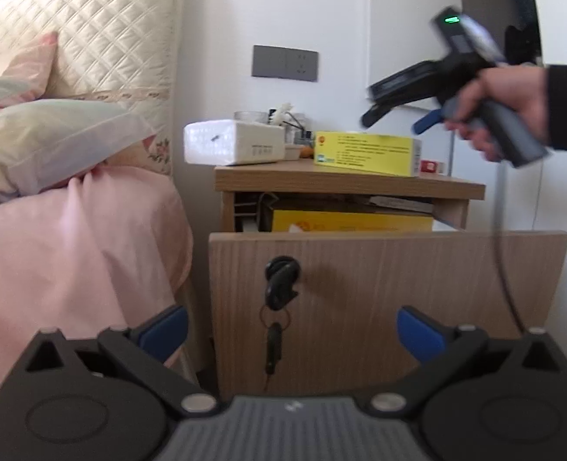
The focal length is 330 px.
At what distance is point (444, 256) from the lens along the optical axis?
0.787ft

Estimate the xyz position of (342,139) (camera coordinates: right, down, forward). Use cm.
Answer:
(8.8, -13.6, 46.2)

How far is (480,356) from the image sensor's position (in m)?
0.075

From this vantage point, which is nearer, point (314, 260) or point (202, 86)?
point (314, 260)

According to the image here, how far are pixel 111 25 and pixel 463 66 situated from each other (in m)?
0.682

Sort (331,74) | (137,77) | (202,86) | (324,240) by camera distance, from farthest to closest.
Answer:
(331,74) → (202,86) → (137,77) → (324,240)

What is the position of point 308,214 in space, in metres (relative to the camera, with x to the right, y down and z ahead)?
(0.034, -0.021, 0.433)

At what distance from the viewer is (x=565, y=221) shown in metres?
0.526

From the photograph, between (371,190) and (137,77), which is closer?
(371,190)

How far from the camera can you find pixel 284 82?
781mm

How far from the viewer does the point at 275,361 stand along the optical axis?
19.8cm

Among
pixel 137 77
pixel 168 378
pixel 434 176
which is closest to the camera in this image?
pixel 168 378

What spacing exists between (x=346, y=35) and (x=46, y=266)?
892mm

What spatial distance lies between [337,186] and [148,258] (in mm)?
236

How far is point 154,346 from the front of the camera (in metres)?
0.102

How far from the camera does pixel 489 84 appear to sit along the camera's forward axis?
9.29 inches

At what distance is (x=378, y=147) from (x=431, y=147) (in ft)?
2.021

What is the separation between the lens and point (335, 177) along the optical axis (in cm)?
38.6

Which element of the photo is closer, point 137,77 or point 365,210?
point 365,210

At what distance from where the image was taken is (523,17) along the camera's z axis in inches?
30.53

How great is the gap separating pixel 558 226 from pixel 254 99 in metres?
0.820

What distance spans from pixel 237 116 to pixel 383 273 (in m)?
0.553

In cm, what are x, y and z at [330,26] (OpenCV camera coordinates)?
(12.3, -56.2, 75.5)
